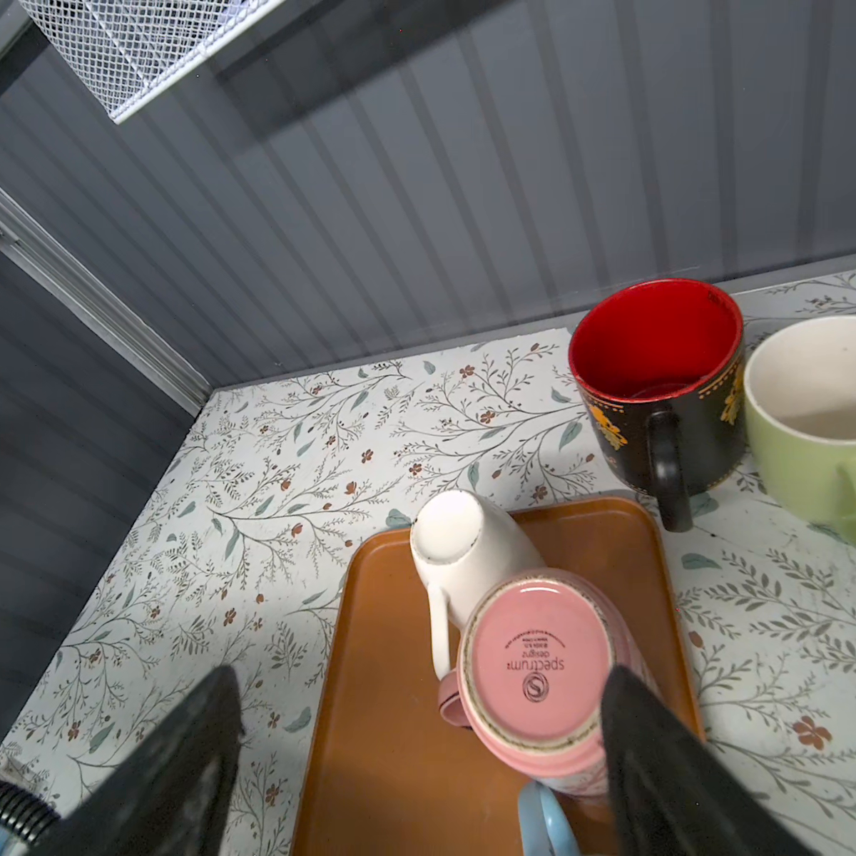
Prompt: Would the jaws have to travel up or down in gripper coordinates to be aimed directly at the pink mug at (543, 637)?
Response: down

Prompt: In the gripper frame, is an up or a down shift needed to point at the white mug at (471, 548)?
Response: down

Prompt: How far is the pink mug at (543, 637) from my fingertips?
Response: 15.8 centimetres

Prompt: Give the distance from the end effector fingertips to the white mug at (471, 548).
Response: 20.1 centimetres

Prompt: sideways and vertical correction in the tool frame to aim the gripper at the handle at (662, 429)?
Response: right 14.5 centimetres / down 4.6 centimetres

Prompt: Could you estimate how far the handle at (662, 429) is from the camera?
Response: 28.2 centimetres

